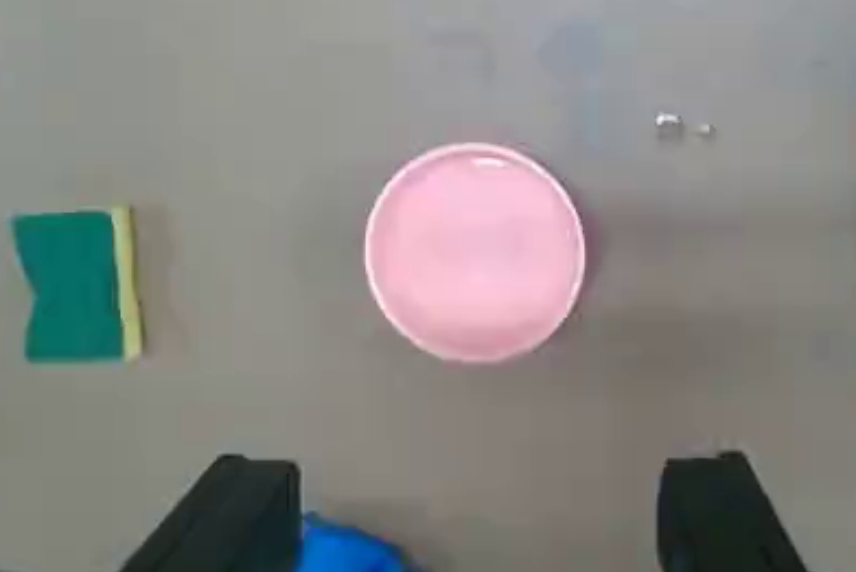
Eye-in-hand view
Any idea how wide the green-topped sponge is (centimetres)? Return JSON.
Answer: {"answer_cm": 6.8}
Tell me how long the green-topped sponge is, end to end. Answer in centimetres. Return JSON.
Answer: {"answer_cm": 10.2}
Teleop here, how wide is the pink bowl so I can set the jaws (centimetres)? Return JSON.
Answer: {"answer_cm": 13.6}
